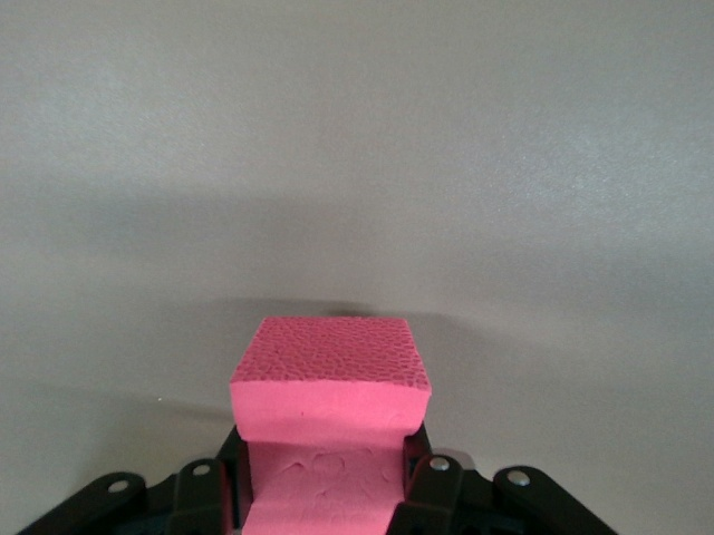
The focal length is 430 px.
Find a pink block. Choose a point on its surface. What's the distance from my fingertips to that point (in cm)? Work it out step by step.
Where the fingertips would meet: pixel (331, 426), depth ≈ 16.4 cm
Pink block: pixel (330, 390), depth ≈ 12.2 cm
Forward = object depth − fingertip depth = 12.2 − 16.4 = -4.2 cm
Right of the fingertips ≈ 0.3 cm
Down from the fingertips ≈ -2.6 cm
Distance = √(forward² + right² + down²) = √((-4.2)² + 0.3² + (-2.6)²) = 4.9 cm
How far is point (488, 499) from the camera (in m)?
0.107
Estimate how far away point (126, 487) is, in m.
0.104
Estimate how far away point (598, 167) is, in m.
0.207
